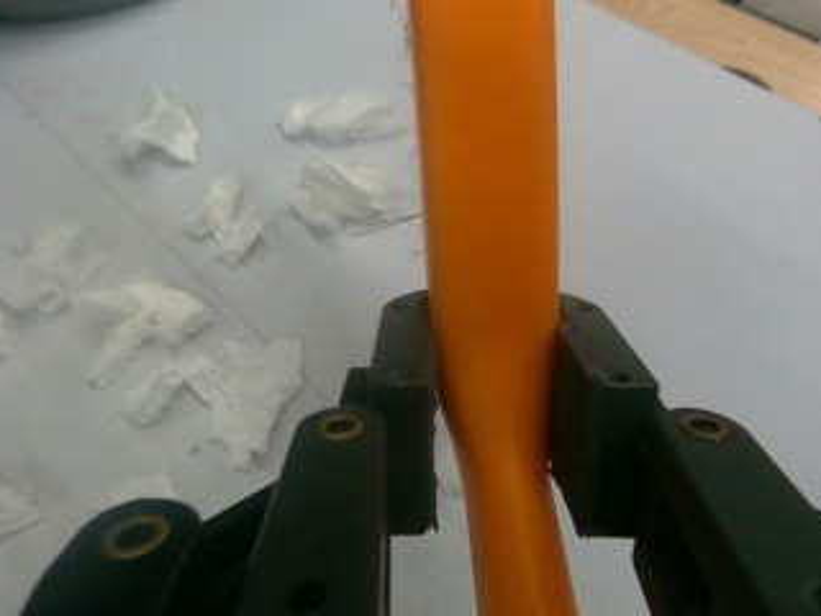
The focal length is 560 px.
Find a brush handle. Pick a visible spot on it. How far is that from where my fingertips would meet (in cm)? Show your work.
Where the fingertips would meet: at (481, 350), depth ~ 11.2 cm
Brush handle: at (486, 165), depth ~ 8.4 cm
Ahead = object depth - fingertip depth = 8.4 - 11.2 = -2.8 cm
Right of the fingertips ~ -0.2 cm
Down from the fingertips ~ -3.0 cm
Total distance = sqrt(ahead**2 + right**2 + down**2) = sqrt((-2.8)**2 + (-0.2)**2 + (-3.0)**2) = 4.1 cm
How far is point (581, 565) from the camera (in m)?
0.19
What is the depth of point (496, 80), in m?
0.08
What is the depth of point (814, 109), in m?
0.34
